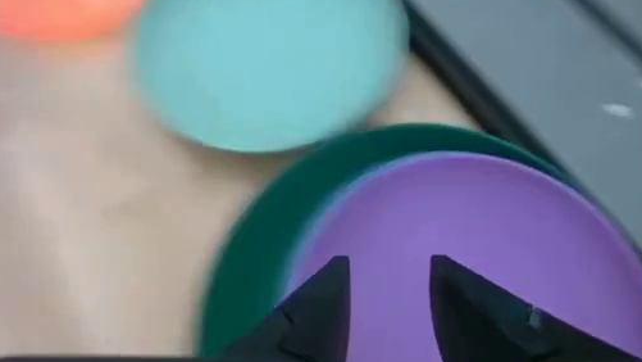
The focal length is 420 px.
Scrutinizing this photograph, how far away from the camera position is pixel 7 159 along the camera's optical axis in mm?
303

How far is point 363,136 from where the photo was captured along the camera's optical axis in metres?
0.264

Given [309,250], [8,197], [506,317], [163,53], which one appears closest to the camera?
[506,317]

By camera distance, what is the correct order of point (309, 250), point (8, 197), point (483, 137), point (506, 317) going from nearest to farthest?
point (506, 317), point (309, 250), point (483, 137), point (8, 197)

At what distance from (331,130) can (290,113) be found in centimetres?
3.6

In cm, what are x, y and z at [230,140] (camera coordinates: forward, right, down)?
(29.0, -6.1, -2.7)

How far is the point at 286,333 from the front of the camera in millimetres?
64

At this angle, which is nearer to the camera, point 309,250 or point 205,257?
point 309,250

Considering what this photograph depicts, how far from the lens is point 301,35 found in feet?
1.111

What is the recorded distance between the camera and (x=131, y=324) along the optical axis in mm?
260

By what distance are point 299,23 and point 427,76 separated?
0.366 ft

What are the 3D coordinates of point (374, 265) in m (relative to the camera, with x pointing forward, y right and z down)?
(0.224, 0.030, 0.046)

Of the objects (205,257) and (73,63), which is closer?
(205,257)

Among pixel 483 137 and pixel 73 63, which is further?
pixel 73 63

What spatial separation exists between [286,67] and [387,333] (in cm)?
21.3

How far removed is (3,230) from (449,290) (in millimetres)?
308

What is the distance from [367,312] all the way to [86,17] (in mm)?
318

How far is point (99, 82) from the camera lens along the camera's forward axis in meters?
0.325

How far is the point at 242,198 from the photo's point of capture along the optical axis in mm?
288

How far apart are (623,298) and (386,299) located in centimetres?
13.2

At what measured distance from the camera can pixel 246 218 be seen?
241 mm

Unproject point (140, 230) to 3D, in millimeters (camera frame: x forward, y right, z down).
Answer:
(282, -119, 33)

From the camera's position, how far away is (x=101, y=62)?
0.332 m
